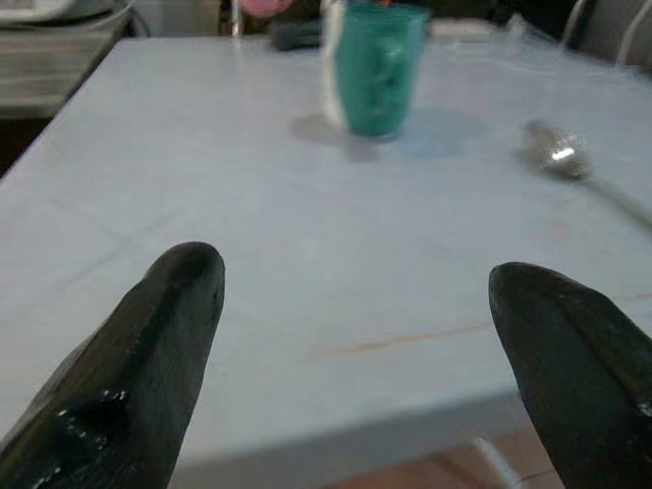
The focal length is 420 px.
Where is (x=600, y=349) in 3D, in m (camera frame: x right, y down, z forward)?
(0.042, 0.017, 0.064)

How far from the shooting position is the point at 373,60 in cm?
30.2

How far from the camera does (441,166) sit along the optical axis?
0.324 metres

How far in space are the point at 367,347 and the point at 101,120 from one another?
0.356 meters

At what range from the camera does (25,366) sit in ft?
0.531

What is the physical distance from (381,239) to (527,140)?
0.221 meters

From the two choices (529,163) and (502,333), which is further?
(529,163)

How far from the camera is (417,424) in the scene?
0.158m

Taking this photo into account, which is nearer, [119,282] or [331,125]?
[119,282]

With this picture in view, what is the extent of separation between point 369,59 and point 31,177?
0.257 meters

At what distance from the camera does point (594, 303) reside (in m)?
0.073

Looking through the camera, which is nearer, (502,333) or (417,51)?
(502,333)

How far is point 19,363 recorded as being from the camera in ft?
0.535

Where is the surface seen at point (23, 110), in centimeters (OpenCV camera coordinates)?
(-31.9, -13.8, 42.9)

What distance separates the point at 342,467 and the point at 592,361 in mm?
125

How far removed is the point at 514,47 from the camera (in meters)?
0.765

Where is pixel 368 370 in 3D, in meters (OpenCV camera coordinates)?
(0.015, 0.052, 0.169)

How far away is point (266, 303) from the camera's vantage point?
7.72 inches

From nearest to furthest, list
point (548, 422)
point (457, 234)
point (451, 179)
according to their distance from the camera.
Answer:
point (548, 422), point (457, 234), point (451, 179)

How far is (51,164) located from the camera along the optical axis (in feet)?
1.025

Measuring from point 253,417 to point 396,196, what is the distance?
179 millimetres

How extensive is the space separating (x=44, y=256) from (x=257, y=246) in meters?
0.112

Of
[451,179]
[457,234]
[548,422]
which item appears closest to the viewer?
[548,422]
